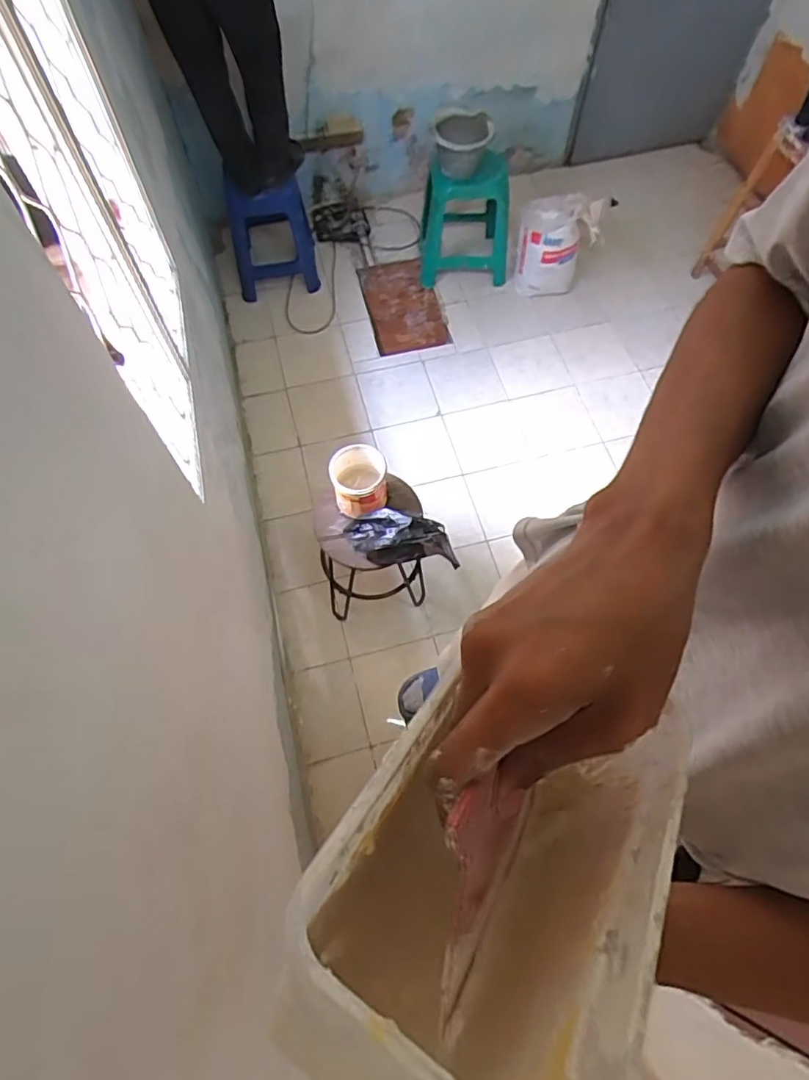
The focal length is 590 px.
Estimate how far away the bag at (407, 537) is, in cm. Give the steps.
Opposite edges: (342, 537), (448, 537)
Real size ≈ 28.8 cm
Size in pixels = 448 − 342 = 106 px
Distance from the camera = focal length × real size / size in pixels = 590 × 28.8 / 106 = 160.3 cm
